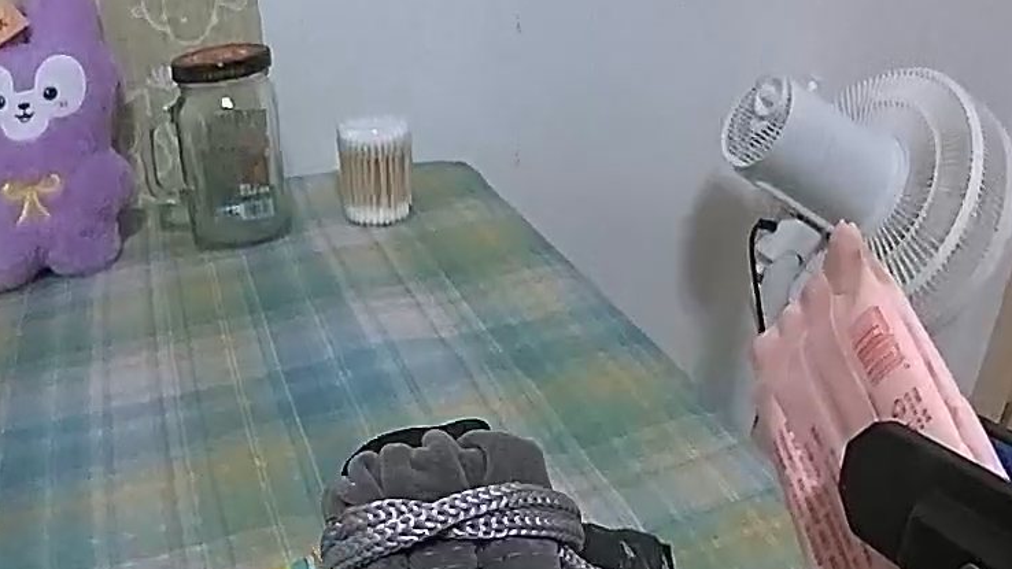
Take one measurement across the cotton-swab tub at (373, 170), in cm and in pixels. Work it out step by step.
Physical size: about 8.2 cm
Edges: (372, 116), (379, 224)
Size in pixels = sqrt((379 - 372)^2 + (224 - 116)^2) = 108 px
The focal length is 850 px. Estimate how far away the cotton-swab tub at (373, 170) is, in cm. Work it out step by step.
Depth = focal length * physical size / size in pixels = 850 * 8.2 / 108 = 64.5 cm
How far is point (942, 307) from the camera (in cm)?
64.6
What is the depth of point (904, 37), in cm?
83.2
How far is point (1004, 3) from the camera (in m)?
0.846
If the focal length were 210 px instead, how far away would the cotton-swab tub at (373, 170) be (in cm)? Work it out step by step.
Depth = focal length * physical size / size in pixels = 210 * 8.2 / 108 = 15.9 cm
